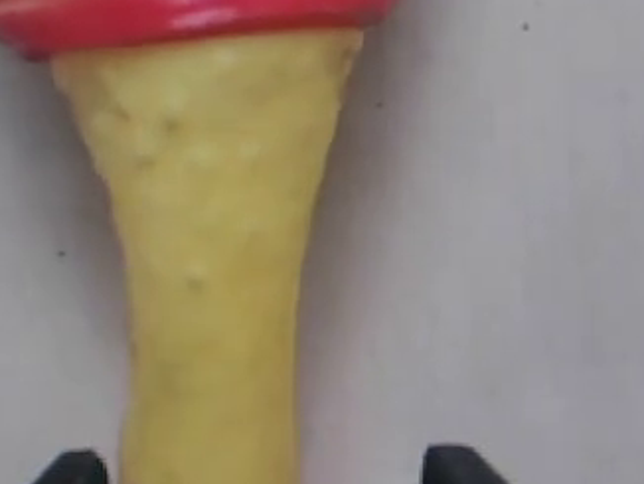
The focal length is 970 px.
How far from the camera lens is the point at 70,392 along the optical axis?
16.2 centimetres

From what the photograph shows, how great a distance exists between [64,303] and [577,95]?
0.301 feet

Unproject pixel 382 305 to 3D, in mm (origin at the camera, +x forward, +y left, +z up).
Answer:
(166, -10, -11)

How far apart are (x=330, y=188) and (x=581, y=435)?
0.062 metres

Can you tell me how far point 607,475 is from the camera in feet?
0.572

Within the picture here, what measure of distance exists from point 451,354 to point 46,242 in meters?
0.071

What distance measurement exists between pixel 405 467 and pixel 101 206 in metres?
0.069

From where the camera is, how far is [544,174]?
0.544 feet

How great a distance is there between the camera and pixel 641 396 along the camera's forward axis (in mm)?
173

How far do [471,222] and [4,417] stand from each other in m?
0.085

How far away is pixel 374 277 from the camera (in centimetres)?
16.5

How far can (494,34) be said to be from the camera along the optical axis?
0.531 feet

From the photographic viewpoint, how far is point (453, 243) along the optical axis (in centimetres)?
16.6

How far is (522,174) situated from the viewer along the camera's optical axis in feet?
0.543

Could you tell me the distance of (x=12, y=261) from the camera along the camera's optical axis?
157 mm

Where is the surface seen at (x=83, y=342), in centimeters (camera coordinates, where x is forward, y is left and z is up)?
(16.1, 4.0, -1.7)

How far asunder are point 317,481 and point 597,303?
0.057m

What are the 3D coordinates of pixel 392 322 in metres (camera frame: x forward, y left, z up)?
(0.167, -0.012, -0.014)
